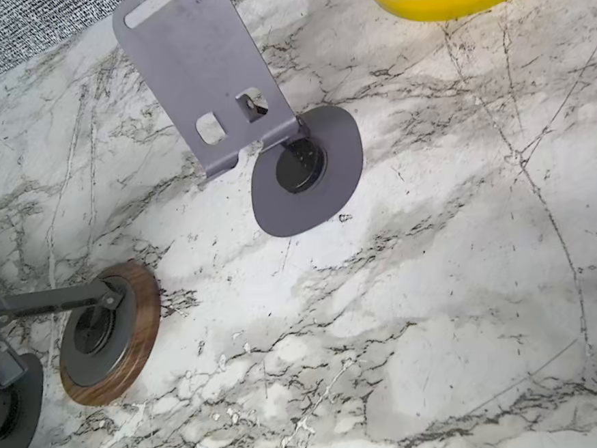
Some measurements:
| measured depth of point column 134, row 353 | 0.32 m. |
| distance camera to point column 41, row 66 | 0.63 m. |
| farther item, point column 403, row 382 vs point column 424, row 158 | Point column 424, row 158. |
